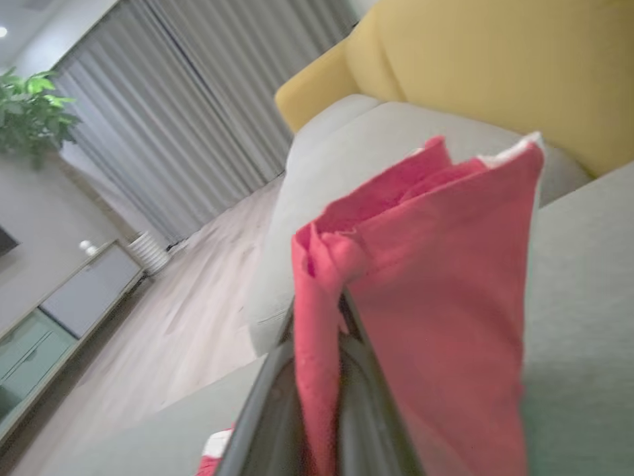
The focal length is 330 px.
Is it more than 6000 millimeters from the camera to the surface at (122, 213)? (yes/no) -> No.
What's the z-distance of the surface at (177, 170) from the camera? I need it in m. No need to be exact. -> It's roughly 3.61 meters from the lens.
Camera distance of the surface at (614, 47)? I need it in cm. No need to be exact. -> It's 35 centimeters away.
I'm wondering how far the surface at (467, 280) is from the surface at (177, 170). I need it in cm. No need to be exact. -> 388 centimeters
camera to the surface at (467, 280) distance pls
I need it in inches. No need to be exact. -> It's about 5 inches away.
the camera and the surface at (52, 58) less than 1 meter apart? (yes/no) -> No.
